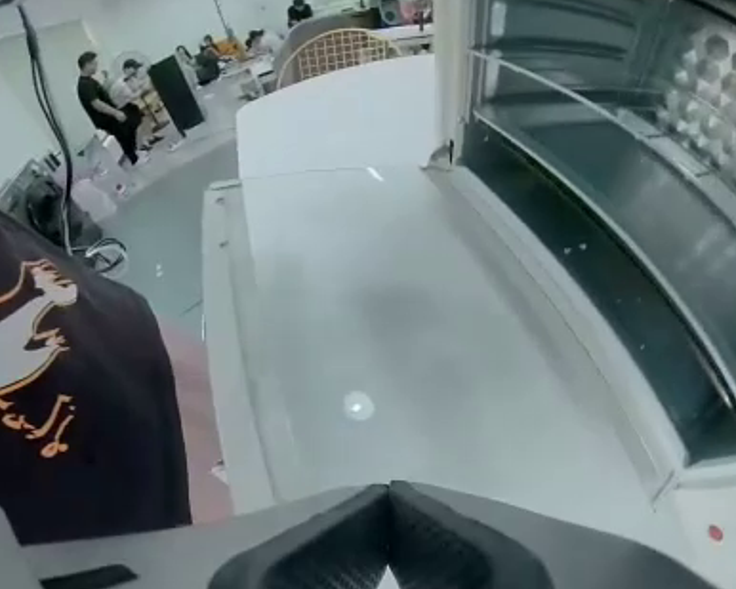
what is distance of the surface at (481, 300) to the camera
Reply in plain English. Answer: The image puts the surface at (481, 300) at a depth of 22.2 cm.
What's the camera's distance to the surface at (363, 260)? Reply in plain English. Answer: Along the camera's viewing axis, the surface at (363, 260) is 25.7 cm out.
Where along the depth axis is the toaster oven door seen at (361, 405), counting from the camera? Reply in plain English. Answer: The toaster oven door seen at (361, 405) lies at roughly 17.7 cm from the camera.
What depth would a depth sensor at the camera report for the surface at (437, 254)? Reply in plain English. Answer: From the viewpoint of this photo, the surface at (437, 254) is 25.7 cm away.
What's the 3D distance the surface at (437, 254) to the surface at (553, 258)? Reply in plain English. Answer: The Euclidean distance from the surface at (437, 254) to the surface at (553, 258) measures 10.9 cm.
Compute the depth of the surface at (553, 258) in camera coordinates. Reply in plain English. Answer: From the look of it, the surface at (553, 258) is 23.6 cm from the camera.
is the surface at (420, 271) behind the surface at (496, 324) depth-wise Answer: yes
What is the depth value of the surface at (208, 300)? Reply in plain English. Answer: Along the camera's viewing axis, the surface at (208, 300) is 22.3 cm out.
